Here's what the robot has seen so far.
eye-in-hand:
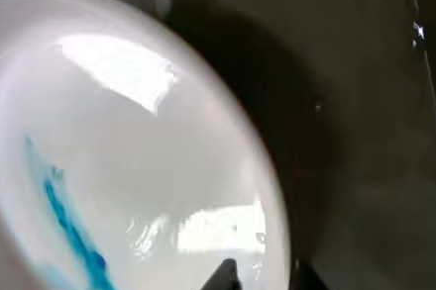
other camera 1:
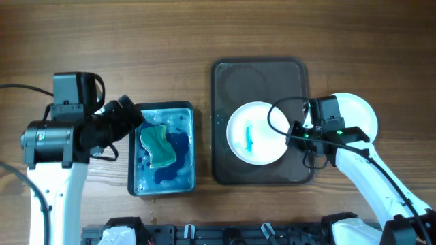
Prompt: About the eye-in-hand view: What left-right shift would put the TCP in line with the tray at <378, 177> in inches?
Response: 1.6in to the right, roughly.

